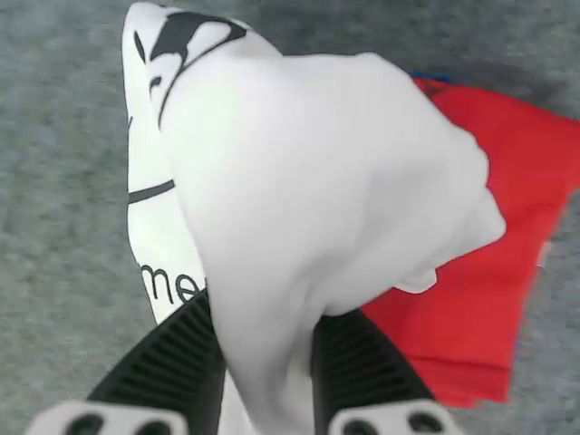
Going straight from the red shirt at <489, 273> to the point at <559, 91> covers 119 millimeters.
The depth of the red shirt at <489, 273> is 213 millimeters.
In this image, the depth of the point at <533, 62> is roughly 237 millimeters.
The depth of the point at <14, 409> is 261 millimeters.
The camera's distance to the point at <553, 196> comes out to 205 millimeters.
